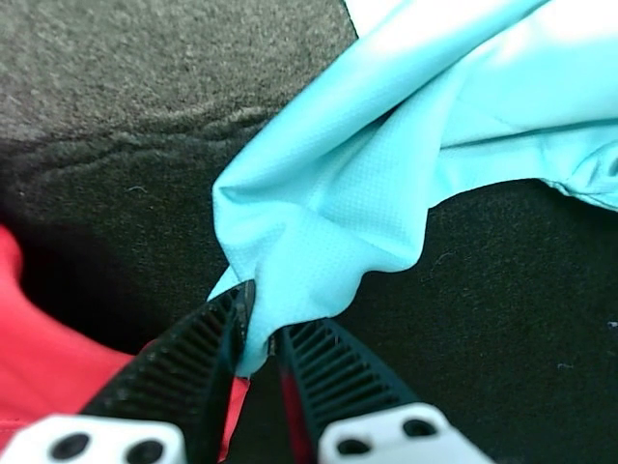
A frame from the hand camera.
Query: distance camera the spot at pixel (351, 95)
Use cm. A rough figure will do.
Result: 12 centimetres
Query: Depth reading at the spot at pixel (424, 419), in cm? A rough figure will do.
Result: 8 centimetres
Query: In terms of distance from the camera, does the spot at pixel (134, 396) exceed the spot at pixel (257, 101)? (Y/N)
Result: N
